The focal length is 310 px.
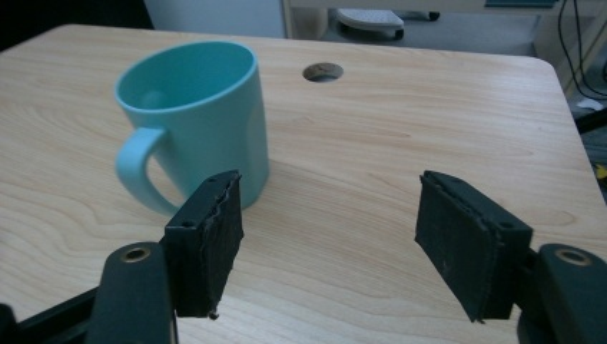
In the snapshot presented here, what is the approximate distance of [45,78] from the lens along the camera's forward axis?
437 mm

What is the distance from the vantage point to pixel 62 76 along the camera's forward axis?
0.434m

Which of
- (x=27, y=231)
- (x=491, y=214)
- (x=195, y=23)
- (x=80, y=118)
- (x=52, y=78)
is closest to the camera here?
(x=491, y=214)

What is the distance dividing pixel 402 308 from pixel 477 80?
0.900 ft

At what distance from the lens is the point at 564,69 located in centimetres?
122.5

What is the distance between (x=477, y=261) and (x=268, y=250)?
15.9 centimetres

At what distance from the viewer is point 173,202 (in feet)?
0.820

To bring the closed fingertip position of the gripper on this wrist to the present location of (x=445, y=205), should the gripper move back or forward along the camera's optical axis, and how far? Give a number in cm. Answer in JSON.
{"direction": "back", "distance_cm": 3.0}

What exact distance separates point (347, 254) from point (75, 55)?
53.3 centimetres

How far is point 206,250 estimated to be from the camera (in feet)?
0.228

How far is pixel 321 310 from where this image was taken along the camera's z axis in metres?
0.181

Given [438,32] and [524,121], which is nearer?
[524,121]

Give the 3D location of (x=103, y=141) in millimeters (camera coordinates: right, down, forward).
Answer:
(-205, -31, 319)

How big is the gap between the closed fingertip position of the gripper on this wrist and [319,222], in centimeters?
11.6

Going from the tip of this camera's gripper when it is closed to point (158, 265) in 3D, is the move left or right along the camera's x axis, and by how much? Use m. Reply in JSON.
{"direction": "left", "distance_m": 0.038}

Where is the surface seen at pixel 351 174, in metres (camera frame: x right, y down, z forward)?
(0.040, 0.002, 0.255)

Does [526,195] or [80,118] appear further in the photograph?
[80,118]

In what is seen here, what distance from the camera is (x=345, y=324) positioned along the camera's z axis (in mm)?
174

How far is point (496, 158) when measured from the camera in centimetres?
25.4

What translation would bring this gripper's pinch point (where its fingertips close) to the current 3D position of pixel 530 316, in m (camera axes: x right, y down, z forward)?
(0.038, 0.023, -0.049)

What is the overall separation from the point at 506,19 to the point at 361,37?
839mm

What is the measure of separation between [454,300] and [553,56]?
161.5 centimetres

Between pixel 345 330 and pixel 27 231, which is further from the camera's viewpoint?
pixel 27 231

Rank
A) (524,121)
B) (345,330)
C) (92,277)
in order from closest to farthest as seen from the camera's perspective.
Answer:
(345,330)
(92,277)
(524,121)

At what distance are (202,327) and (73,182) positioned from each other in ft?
0.638

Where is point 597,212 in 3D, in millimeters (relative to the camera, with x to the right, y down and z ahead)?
(200, 28, 210)

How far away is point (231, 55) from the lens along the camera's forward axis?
0.221 metres
